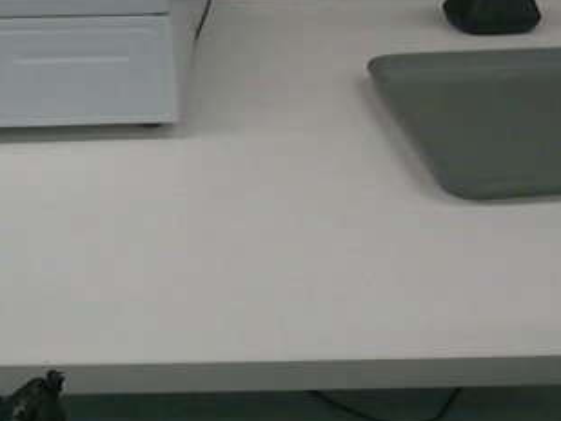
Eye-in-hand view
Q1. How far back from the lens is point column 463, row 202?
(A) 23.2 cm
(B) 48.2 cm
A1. (B) 48.2 cm

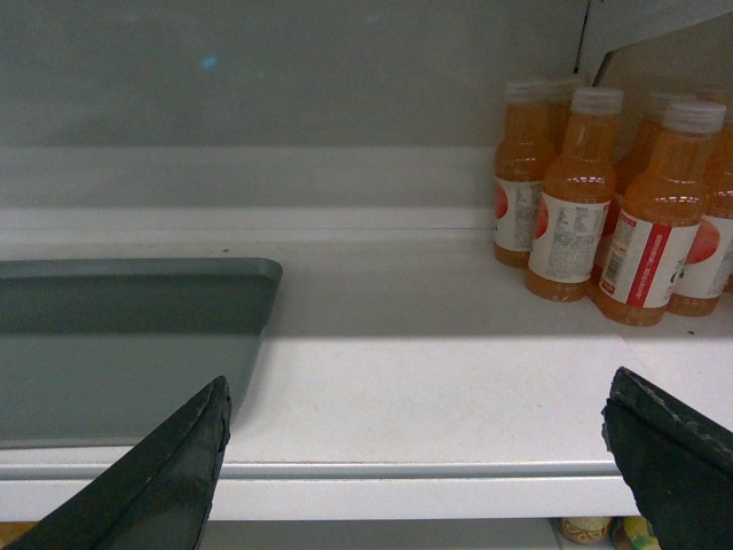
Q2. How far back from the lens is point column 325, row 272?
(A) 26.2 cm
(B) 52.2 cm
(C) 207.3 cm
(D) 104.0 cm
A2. (B) 52.2 cm

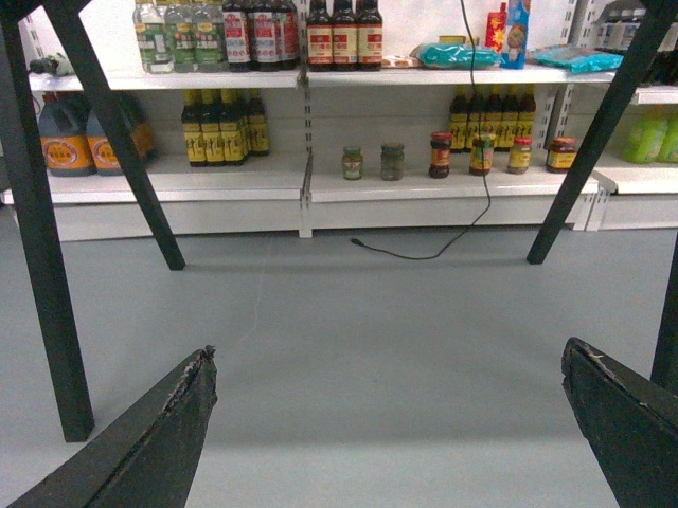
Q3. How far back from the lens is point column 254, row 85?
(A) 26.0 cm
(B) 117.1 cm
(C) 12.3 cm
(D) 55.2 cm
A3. (B) 117.1 cm

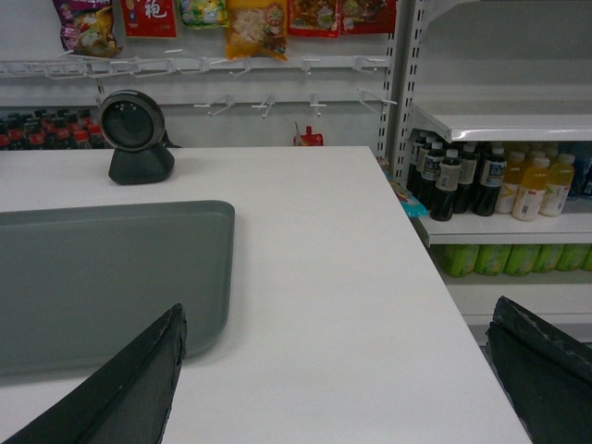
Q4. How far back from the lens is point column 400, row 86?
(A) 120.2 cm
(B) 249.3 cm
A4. (A) 120.2 cm

